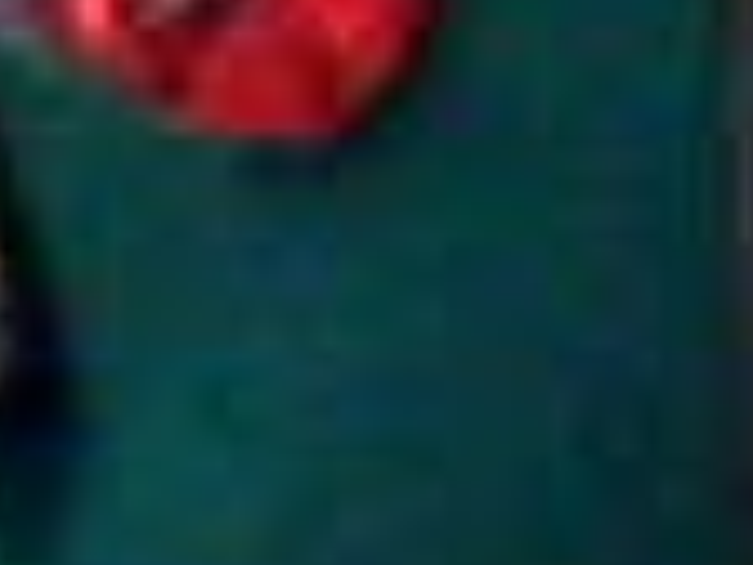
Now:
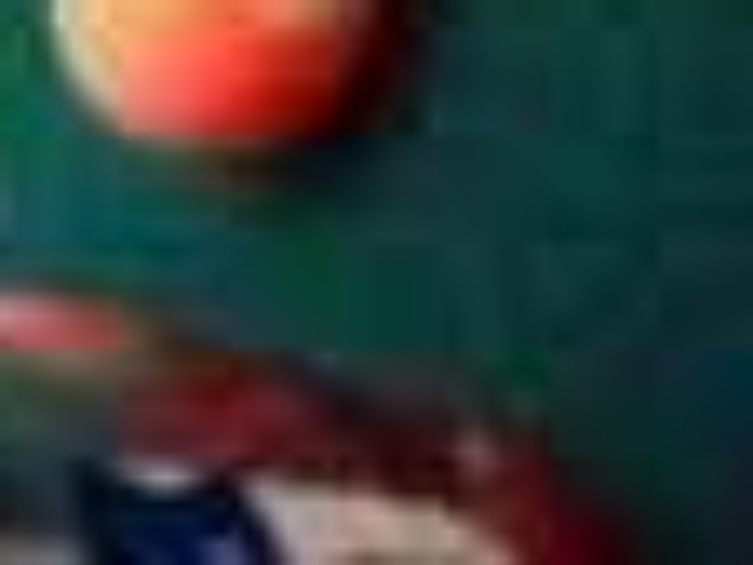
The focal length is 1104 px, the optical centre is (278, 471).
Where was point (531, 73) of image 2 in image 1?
out of view
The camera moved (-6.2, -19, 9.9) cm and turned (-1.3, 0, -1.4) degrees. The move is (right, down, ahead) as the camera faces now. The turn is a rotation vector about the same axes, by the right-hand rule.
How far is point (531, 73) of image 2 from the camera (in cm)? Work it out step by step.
Same point in image 1: out of view, so can't triangulate
Estimated depth ≈ 18.0 cm
